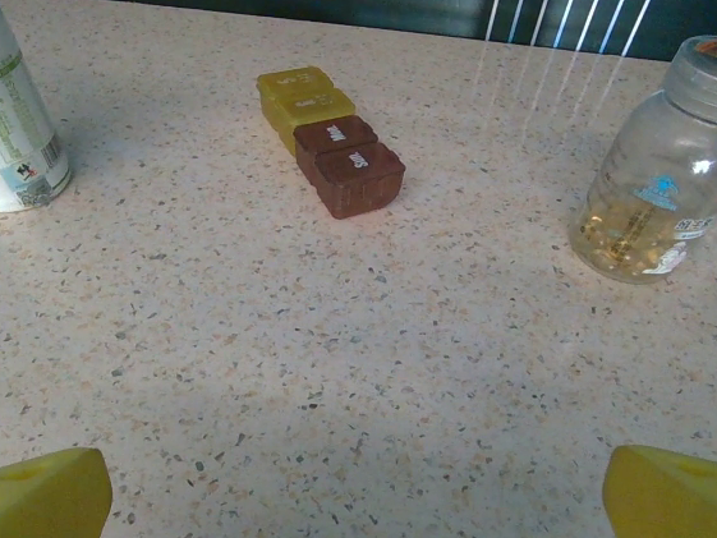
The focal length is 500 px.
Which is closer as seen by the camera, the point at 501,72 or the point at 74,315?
the point at 74,315

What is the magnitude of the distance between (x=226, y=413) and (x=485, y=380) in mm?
98

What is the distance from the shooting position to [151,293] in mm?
211

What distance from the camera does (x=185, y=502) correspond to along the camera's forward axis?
15.4 centimetres

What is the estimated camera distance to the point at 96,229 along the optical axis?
23.5cm

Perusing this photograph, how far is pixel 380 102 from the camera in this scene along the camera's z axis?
1.097ft

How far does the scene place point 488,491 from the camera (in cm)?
16.3

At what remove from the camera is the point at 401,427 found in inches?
6.96

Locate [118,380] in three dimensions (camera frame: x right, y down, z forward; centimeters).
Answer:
(-8.9, 4.1, 18.2)

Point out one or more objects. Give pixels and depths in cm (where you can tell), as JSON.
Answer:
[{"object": "pills", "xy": [327, 134], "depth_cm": 26.2}, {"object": "clear vial", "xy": [666, 168]}]

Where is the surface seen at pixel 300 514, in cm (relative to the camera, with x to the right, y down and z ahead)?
(-1.8, 7.7, 15.4)

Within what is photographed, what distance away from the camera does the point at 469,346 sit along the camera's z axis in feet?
0.67

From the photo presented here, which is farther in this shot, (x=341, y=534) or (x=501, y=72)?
(x=501, y=72)

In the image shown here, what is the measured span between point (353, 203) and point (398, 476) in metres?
0.13

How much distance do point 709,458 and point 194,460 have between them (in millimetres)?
181

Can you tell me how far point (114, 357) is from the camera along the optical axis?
18.8cm

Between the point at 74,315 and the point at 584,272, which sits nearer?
the point at 74,315

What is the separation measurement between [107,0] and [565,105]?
381 millimetres
